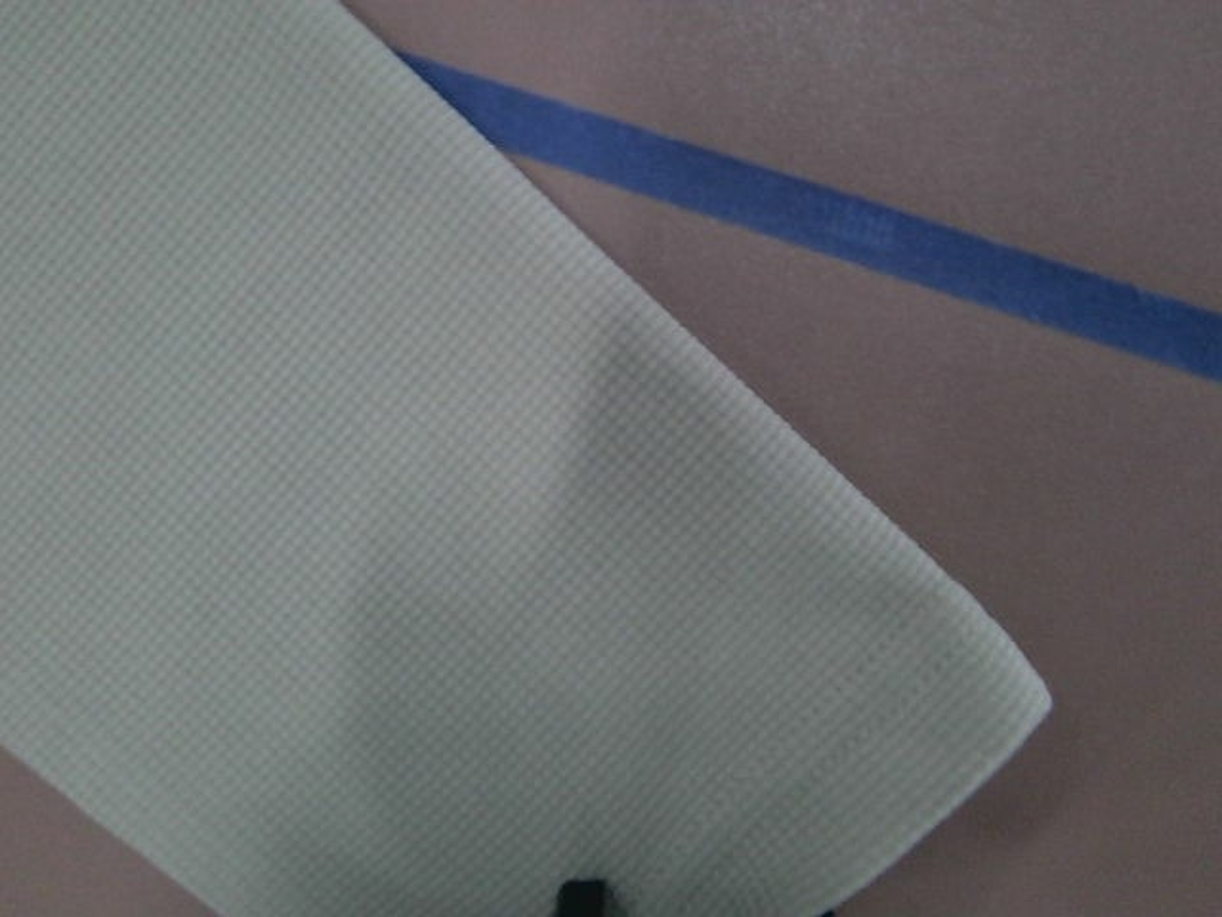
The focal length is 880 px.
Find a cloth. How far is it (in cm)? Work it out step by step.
Location: (426, 591)
Opposite edges: (97, 817), (614, 267)
Size in pixels = √((614 − 97)² + (817 − 267)²) = 755 px
Actual size ≈ 13.2 cm
Distance from the camera = focal length × actual size ÷ size in pixels = 880 × 13.2 ÷ 755 = 15.4 cm
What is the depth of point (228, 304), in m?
0.149
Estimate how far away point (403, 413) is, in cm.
14.9
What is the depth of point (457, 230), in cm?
14.6
